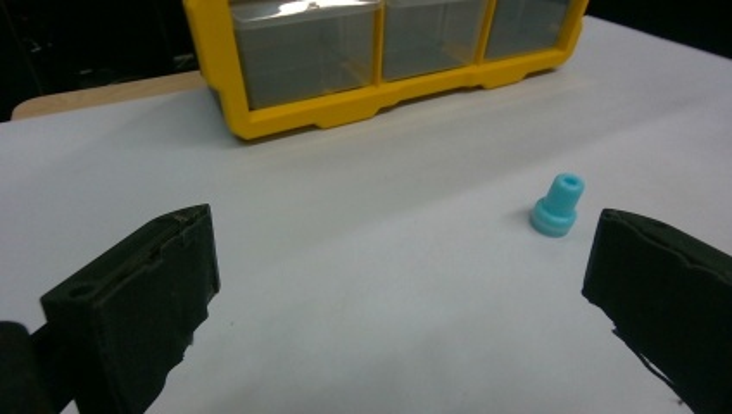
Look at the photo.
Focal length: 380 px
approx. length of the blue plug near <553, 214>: 4.2 cm
